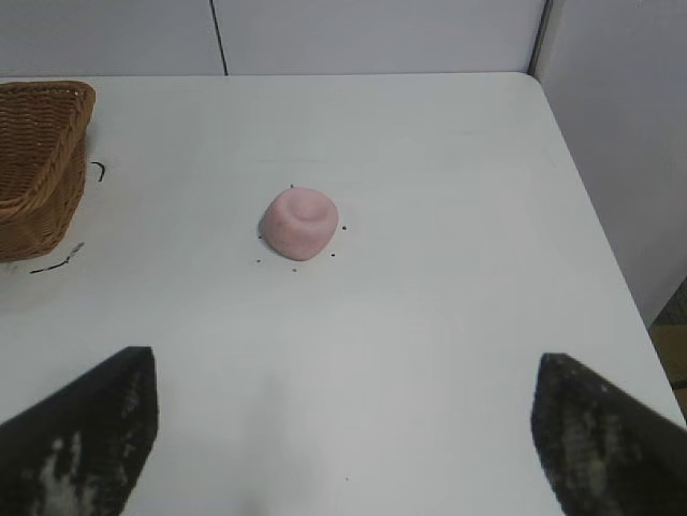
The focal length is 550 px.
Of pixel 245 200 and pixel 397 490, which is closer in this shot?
pixel 397 490

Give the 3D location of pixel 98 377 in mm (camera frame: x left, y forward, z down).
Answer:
(45, 100, 24)

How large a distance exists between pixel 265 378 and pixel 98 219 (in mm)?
240

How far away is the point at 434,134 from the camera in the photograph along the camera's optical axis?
0.622m

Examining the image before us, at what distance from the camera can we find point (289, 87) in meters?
0.695

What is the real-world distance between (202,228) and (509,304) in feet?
0.915

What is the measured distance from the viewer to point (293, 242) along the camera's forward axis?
0.472 m

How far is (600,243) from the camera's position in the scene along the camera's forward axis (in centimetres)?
50.1

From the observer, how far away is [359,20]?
2.181 ft

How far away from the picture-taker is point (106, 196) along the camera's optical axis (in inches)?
21.17

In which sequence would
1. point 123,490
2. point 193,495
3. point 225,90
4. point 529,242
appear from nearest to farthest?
1. point 123,490
2. point 193,495
3. point 529,242
4. point 225,90

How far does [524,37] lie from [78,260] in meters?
0.562

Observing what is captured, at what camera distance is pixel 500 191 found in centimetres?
55.1

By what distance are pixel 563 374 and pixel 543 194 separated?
1.551 ft

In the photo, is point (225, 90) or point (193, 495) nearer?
point (193, 495)

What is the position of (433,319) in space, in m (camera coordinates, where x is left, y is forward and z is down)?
(-0.068, 0.437, 0.059)

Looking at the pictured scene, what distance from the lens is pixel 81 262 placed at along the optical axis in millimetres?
475

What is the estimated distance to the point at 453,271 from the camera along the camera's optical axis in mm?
474

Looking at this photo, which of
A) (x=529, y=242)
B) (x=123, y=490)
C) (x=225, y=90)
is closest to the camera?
(x=123, y=490)

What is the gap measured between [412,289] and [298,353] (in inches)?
4.37

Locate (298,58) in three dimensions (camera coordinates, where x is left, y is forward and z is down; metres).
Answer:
(0.061, 0.697, -0.236)

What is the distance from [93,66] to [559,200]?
0.579 metres

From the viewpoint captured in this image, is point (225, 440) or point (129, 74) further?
point (129, 74)
